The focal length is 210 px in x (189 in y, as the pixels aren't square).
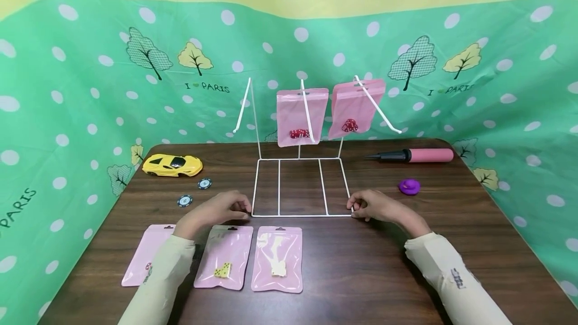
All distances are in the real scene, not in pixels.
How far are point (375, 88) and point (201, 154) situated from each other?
21.81 inches

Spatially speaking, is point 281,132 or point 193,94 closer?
point 281,132

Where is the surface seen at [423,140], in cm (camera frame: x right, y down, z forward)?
(47.3, -8.3, 70.3)

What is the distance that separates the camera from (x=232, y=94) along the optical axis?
1.793 ft

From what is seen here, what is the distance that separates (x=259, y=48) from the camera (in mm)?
458

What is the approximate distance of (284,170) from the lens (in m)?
0.633

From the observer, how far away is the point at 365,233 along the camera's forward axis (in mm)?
493

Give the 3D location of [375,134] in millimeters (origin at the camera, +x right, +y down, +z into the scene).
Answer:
(306, -104, 684)

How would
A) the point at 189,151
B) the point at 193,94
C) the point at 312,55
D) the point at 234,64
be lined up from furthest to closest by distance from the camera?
the point at 189,151 > the point at 193,94 > the point at 234,64 > the point at 312,55

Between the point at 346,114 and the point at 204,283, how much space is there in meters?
0.492

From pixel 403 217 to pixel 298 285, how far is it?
0.831 feet

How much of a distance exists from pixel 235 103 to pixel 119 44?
27.9 cm

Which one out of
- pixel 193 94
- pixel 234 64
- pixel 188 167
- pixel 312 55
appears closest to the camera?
pixel 312 55

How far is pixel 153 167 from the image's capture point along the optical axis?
0.626 m

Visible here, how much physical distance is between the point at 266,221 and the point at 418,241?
0.318 meters

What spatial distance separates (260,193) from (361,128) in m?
0.322

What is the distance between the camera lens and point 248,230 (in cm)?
50.8

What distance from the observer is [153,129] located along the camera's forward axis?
682 mm

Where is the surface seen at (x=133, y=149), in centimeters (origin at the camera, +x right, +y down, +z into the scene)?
(-45.5, -4.5, 64.6)

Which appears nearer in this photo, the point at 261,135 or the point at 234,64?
the point at 234,64

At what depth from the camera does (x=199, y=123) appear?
658mm

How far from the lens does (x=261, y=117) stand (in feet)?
2.005
